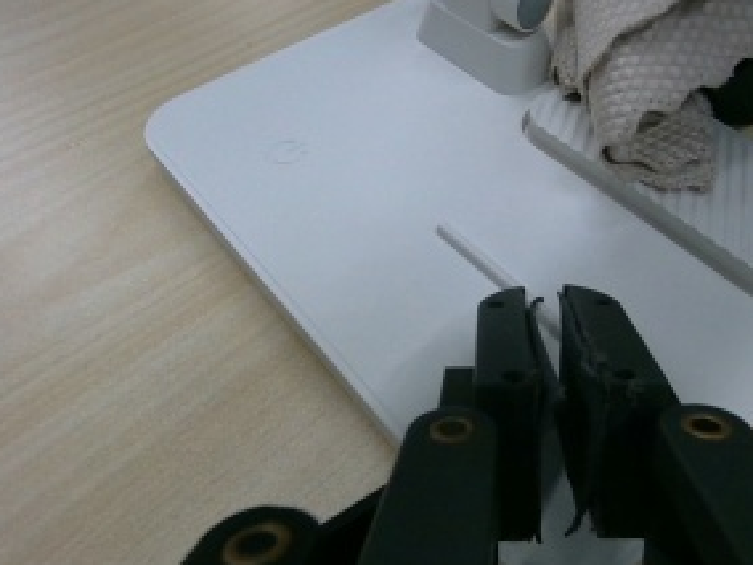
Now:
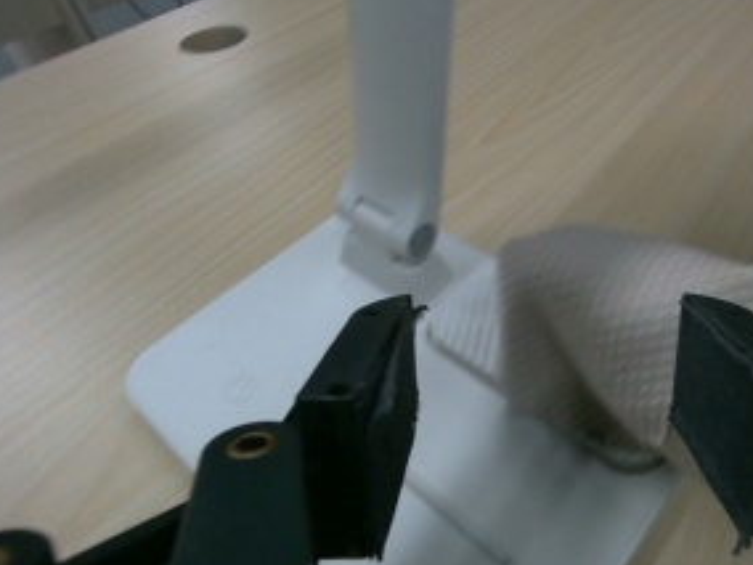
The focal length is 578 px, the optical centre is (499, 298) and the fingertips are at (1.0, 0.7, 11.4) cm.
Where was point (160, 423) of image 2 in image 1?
[186, 182]
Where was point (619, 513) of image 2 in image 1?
out of view
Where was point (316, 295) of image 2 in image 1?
[384, 69]
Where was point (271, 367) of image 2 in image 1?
[325, 134]
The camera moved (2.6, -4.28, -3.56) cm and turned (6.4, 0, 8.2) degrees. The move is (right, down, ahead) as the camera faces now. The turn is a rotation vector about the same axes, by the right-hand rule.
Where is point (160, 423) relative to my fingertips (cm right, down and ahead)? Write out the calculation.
In image 1: (186, 182)
Lens distortion: small
Without the rotation = (186, 182) rotated by (-6.4, 0, -8.2) degrees = (181, 293)
Disparity in y = 293 − 423 = -130 px
Pixels from centre = 293 − 298 = -5 px
Depth = (focal length × move down − pixels from centre × move ahead) / disparity = (578 × (-4.28) − (-5) × (-3.56)) / (-130) = (-2473.84 − 17.8) / (-130) = -2491.64 / (-130) = 19.2 cm
Right of the camera = (x − centre x) × depth / focal length = (160 − 499) × 19.2 / 578 = -11.3 cm
Down from the camera = (y − centre y) × depth / focal length = (423 − 298) × 19.2 / 578 = 4.2 cm
From the fingertips = (right, down, depth) − fingertips = (-11.3, 4.2, 19.2) − (1.0, 0.7, 11.4) = (-12.3, 3.5, 7.8) cm
Between the fingers? no
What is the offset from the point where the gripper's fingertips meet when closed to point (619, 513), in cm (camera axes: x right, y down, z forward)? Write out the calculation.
In image 1: out of view, so can't triangulate
Depth ≈ 15.4 cm
Right of the camera = (x − centre x) × depth / focal length = (619 − 499) × 15.4 / 578 = 3.2 cm
Down from the camera = (y − centre y) × depth / focal length = (513 − 298) × 15.4 / 578 = 5.7 cm
From the fingertips = (right, down, depth) − fingertips = (3.2, 5.7, 15.4) − (1.0, 0.7, 11.4) = (2.2, 5.0, 4.0) cm
Between the fingers? no
